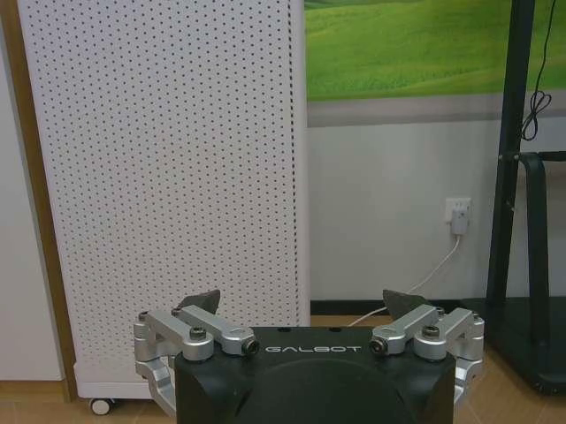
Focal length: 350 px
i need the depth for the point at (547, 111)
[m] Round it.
The camera is 1.11 m from the point at (547, 111).
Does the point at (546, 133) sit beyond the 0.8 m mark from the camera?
Yes.
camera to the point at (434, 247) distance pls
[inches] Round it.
Approximately 48 in.
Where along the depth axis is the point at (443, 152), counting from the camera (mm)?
I'd say 1160 mm.
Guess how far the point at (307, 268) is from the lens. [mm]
The depth is 733 mm.
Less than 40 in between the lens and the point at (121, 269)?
Yes.
